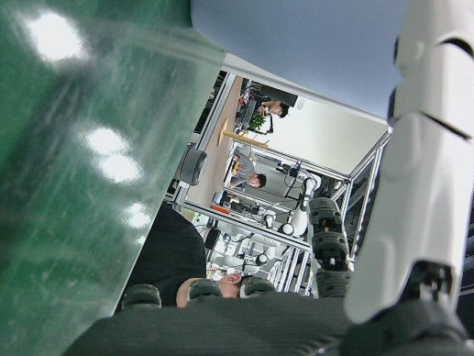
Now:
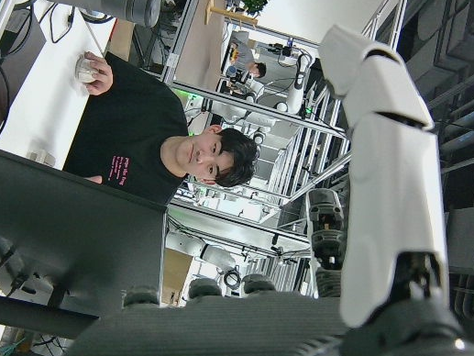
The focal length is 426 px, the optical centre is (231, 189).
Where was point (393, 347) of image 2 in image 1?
on the gripper
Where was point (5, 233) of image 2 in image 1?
out of view
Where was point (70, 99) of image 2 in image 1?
hidden
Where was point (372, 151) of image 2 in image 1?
moved
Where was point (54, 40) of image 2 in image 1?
hidden
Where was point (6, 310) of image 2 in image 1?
out of view
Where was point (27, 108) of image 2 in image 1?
hidden
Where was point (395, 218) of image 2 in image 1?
moved
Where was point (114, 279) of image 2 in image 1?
out of view
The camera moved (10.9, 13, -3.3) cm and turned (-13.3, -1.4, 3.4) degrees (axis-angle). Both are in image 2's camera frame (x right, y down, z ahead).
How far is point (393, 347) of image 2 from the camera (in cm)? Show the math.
Same point in image 1: it moves with the camera, so can't triangulate
Depth by eye ≈ 8.2 cm
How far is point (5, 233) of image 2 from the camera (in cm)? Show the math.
Same point in image 1: out of view, so can't triangulate
Depth by eye ≈ 61.7 cm
